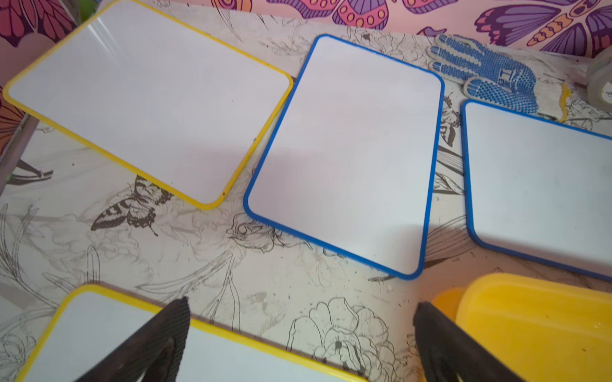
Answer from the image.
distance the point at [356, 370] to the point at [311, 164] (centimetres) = 20.2
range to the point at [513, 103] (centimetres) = 34.2
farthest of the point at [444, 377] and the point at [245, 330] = point at [245, 330]
